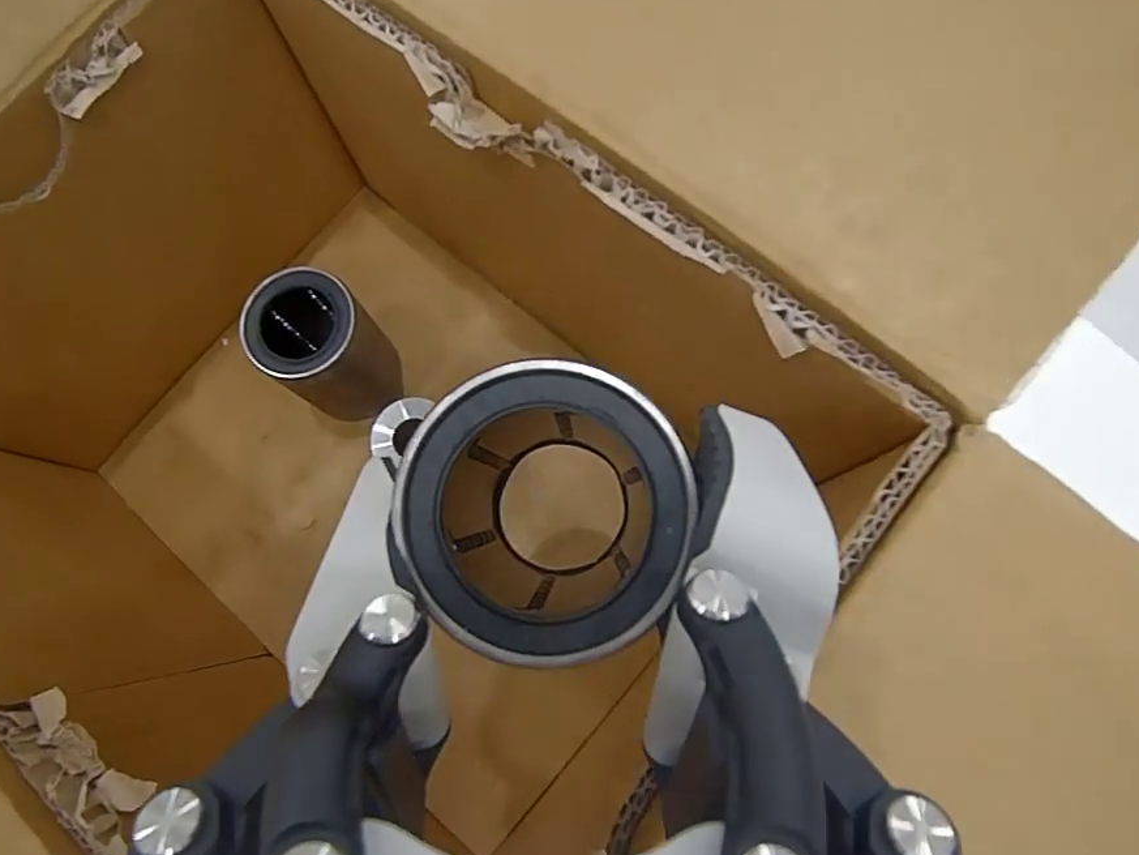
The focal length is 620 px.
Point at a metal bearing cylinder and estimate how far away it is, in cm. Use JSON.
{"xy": [542, 522], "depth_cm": 30.7}
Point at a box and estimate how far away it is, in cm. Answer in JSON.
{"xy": [791, 111], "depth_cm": 15.9}
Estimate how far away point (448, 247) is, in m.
0.338
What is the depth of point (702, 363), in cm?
22.9
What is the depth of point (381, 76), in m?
0.217
